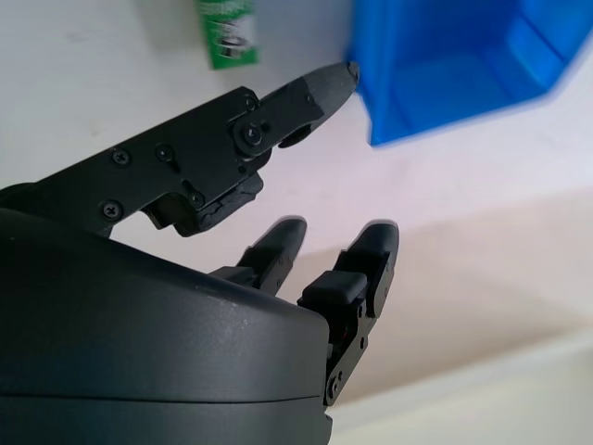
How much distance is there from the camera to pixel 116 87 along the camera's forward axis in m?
0.277

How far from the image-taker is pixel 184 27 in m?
0.251

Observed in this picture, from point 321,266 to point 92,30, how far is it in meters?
0.505

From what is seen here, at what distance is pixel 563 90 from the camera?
0.421 meters

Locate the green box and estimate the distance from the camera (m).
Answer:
[228, 27], 0.227 m

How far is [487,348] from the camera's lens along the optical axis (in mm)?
908

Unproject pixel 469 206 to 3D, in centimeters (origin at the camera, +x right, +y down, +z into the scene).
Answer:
(29.0, -3.0, 63.8)

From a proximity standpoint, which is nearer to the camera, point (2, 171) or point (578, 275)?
point (2, 171)

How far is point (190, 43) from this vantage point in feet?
0.858

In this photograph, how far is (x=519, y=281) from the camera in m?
0.969

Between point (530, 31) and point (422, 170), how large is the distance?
0.215 meters

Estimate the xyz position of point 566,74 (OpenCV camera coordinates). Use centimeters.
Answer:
(20.6, -11.7, 28.3)

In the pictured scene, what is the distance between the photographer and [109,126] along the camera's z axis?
0.306 m

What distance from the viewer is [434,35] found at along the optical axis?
0.304 meters

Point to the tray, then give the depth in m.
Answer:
(462,65), 0.324 m

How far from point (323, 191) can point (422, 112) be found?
19.6 cm

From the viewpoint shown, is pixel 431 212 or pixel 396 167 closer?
pixel 396 167

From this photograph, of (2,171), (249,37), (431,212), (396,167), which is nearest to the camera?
(249,37)

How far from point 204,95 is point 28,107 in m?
0.130
